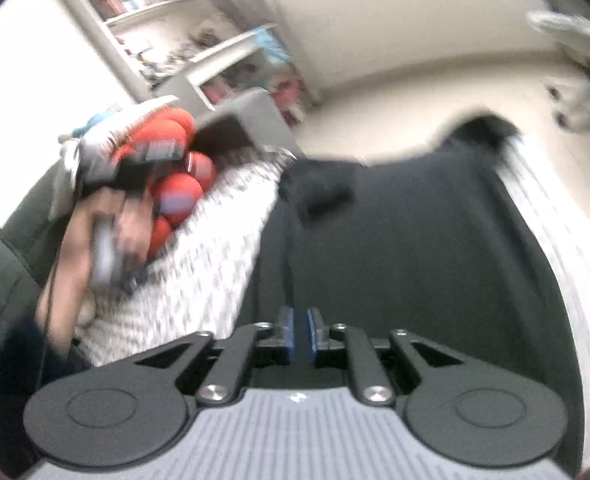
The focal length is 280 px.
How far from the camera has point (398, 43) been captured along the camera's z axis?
1.469 meters

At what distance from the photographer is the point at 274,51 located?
57.97 inches

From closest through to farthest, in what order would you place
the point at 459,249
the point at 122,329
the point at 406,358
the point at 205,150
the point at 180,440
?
the point at 180,440 < the point at 406,358 < the point at 459,249 < the point at 122,329 < the point at 205,150

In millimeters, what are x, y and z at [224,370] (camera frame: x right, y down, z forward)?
(-18, 34, 65)

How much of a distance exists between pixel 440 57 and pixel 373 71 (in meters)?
0.518

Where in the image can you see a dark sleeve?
(23, 354)

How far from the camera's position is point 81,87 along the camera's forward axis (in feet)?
2.856

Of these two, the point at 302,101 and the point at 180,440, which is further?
the point at 302,101

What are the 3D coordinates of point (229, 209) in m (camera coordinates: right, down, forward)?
(-0.115, -0.054, 0.478)

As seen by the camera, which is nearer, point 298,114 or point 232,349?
point 232,349

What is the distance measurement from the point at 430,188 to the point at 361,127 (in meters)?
1.202

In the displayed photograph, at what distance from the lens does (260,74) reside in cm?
171.9

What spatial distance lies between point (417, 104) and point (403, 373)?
150.7 cm

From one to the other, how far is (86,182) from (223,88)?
1.669 metres

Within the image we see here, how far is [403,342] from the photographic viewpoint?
0.261ft

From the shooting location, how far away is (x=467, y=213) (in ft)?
0.758

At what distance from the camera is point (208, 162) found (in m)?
0.674

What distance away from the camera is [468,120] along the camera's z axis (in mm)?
283
